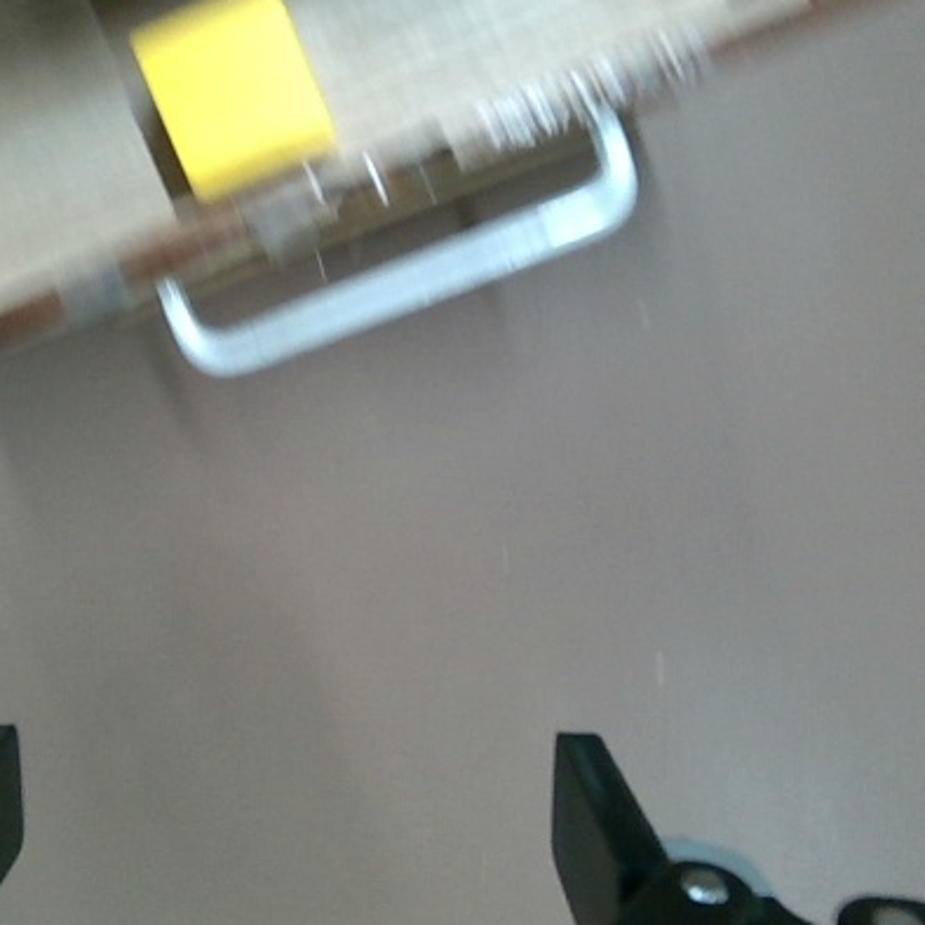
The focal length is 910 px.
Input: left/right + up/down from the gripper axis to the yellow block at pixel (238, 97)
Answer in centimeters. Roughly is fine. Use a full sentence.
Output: Aligning the claw with the yellow block at pixel (238, 97) in the gripper frame takes 2cm to the left and 15cm up.
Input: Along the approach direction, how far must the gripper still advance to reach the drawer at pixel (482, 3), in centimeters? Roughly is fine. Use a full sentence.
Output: In the pointing direction, the distance still to close between the jaws and the drawer at pixel (482, 3) is 19cm.
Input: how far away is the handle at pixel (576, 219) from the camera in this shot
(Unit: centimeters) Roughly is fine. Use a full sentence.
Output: Seen from the camera, the handle at pixel (576, 219) lies at a depth of 37cm.
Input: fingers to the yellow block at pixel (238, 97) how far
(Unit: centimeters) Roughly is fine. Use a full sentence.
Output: Measured at the fingertips, my distance to the yellow block at pixel (238, 97) is 20cm.
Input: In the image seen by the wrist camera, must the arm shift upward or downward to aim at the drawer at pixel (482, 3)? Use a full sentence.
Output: Seen from the hand camera, aiming at the drawer at pixel (482, 3) calls for a shift up.
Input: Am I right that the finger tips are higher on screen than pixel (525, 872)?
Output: Yes.
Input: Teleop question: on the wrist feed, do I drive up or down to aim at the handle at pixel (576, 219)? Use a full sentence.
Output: Going by the hand-eye camera, the hand must shift toward the handle at pixel (576, 219) up.
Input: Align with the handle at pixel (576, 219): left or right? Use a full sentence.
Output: Aligning the TCP with the handle at pixel (576, 219) requires a shift to the right.
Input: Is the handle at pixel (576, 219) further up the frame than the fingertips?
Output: Yes.
